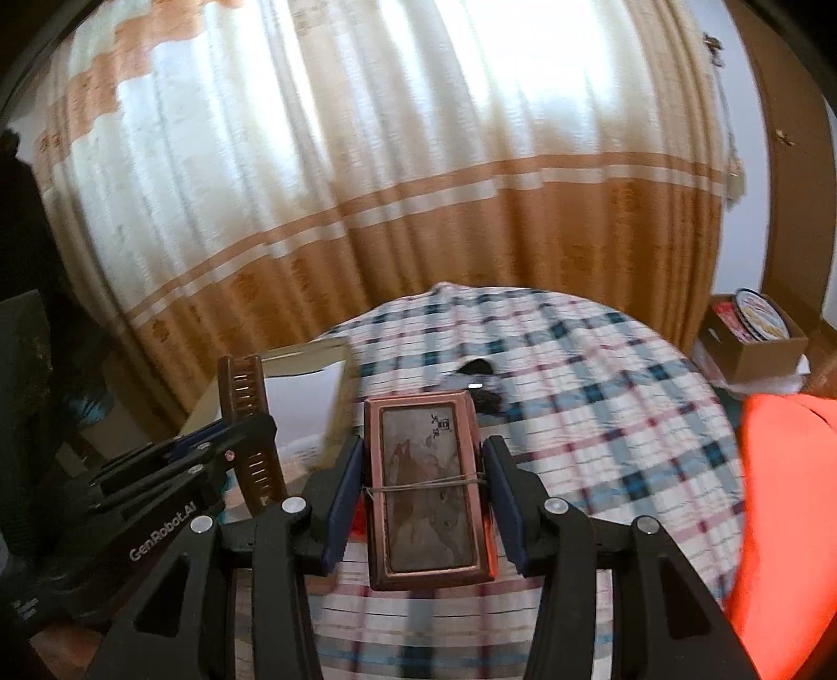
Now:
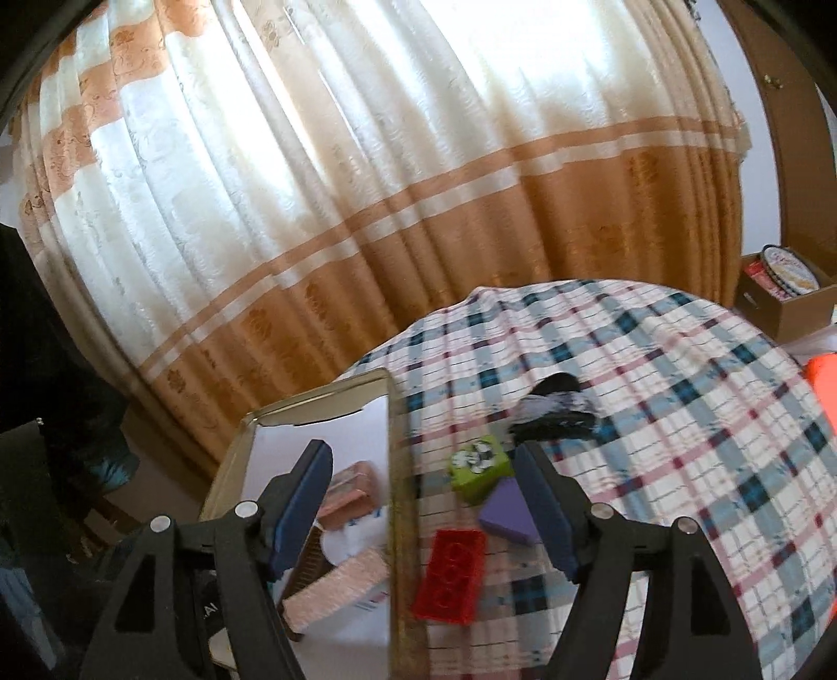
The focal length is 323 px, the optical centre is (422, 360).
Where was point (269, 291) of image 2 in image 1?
[259, 258]
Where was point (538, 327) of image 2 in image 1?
[482, 323]
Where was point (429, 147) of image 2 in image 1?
[423, 151]
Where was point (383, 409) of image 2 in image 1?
[337, 371]
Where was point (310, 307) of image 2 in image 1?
[295, 279]
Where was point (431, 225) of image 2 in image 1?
[413, 221]
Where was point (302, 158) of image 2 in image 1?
[309, 143]
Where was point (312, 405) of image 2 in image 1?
[283, 361]
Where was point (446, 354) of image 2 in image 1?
[401, 335]
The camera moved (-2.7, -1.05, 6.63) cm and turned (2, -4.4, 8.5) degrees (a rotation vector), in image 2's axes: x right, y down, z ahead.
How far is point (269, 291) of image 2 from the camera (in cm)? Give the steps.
In image 1: (259, 258)
Lens distortion: too large to triangulate
Depth ≈ 68.7 cm
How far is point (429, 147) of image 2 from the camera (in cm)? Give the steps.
In image 1: (423, 151)
Lens distortion: too large to triangulate
Depth ≈ 45.7 cm
